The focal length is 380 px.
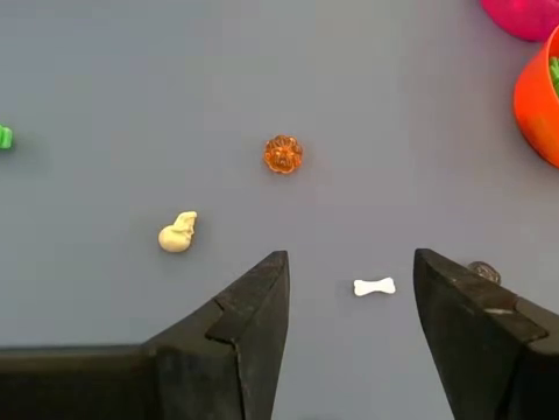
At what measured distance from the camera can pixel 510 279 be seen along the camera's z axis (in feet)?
0.77

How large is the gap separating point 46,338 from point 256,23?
0.22 meters

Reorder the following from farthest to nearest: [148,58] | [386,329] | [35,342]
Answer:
[148,58]
[386,329]
[35,342]

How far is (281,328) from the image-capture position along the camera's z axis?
0.302 feet

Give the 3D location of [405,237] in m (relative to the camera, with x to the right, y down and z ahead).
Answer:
(0.080, 0.017, 0.232)

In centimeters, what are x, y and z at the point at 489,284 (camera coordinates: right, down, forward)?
(4.5, 1.6, 7.7)

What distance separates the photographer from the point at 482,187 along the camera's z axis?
0.25 metres

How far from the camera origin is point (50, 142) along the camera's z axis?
21.8 cm

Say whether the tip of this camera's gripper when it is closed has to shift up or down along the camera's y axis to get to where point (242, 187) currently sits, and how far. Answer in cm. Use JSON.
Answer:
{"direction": "up", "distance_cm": 3.1}

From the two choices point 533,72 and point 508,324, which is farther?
point 533,72

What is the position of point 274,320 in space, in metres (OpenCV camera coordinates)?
(-0.001, 0.024, 0.085)

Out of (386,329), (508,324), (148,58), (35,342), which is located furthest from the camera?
(148,58)

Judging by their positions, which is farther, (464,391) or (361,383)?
(361,383)

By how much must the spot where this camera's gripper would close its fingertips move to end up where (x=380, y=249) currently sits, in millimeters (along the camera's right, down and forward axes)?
(42, 7, 120)

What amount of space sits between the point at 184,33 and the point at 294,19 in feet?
0.25

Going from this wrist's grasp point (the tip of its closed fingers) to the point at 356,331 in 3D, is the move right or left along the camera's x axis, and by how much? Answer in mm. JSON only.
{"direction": "right", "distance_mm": 24}

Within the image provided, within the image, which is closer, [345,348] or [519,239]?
[345,348]

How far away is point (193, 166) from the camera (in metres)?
0.23

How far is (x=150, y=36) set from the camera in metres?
0.24

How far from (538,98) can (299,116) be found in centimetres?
16.5

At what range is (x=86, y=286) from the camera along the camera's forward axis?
202 millimetres

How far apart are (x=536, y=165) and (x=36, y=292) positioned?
12.78 inches

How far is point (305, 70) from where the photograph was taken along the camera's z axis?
0.833 ft

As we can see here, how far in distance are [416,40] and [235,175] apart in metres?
0.17

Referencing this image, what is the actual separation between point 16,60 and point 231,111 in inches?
4.84

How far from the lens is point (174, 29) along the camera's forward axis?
9.76 inches

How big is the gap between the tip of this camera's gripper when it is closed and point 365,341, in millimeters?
123
